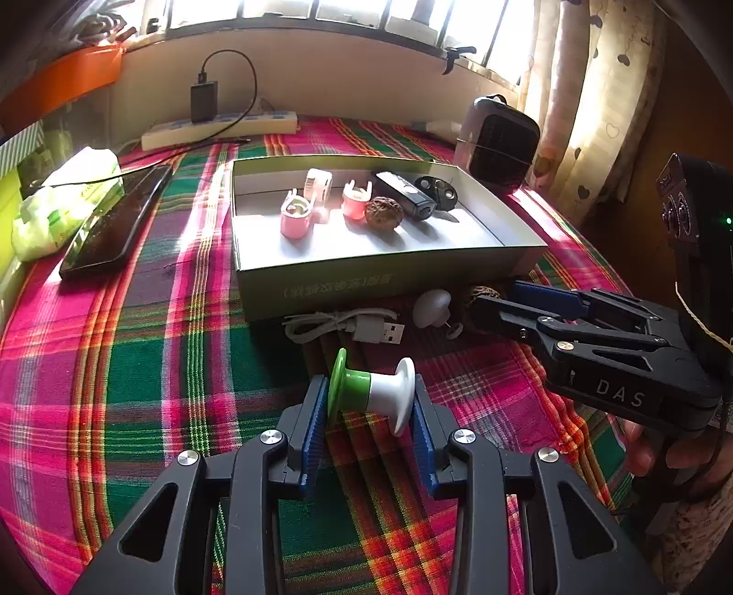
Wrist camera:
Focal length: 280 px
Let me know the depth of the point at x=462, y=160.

That's 33 cm.

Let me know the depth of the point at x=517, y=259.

That's 20 cm.

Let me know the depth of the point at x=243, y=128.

That's 33 cm.

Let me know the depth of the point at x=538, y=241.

That's 21 cm.

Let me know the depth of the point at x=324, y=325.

That's 14 cm.

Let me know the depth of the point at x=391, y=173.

That's 25 cm.

